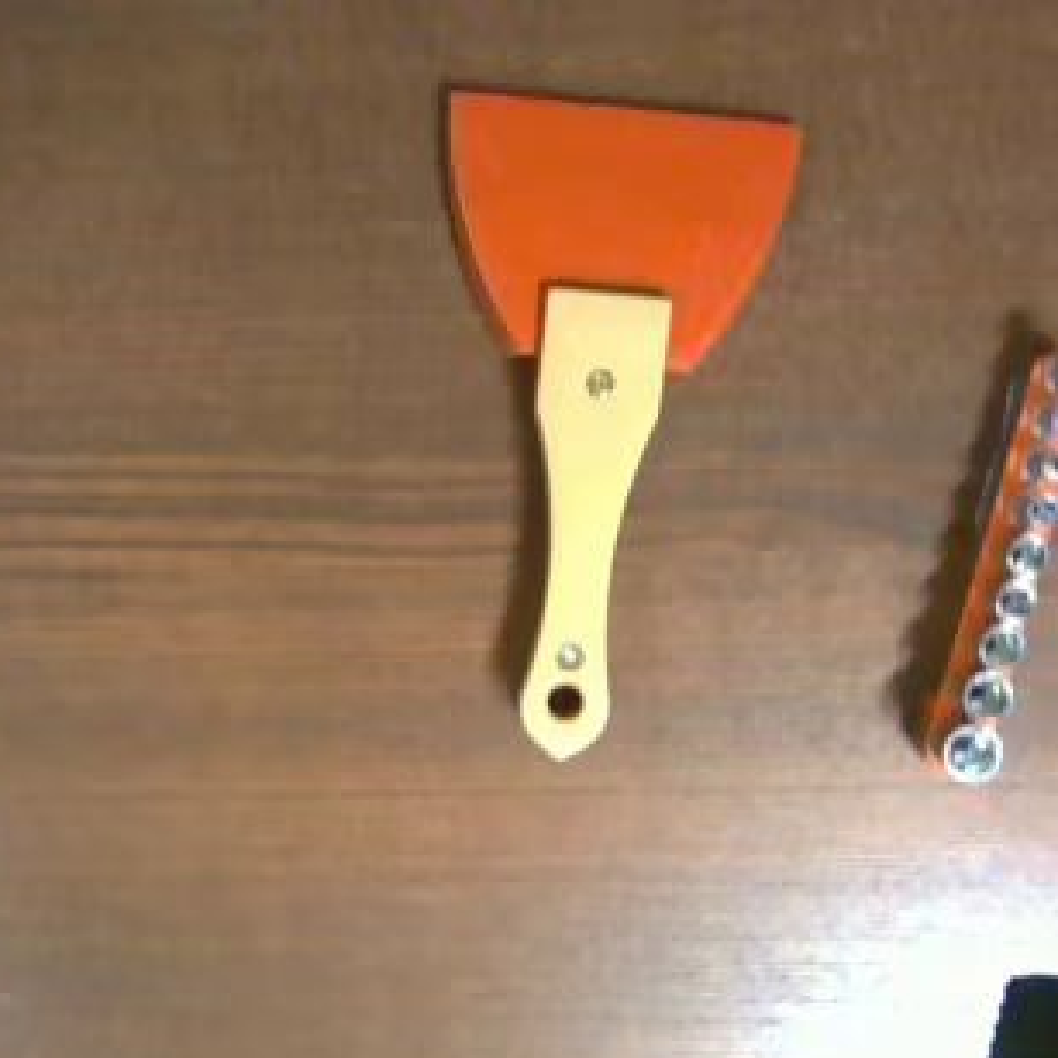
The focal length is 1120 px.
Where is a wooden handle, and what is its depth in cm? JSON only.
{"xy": [601, 377], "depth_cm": 30.8}
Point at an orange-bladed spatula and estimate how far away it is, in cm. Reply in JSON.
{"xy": [625, 201], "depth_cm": 30.9}
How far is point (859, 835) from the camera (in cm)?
33.3
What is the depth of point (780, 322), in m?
0.32
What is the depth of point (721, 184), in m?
0.31
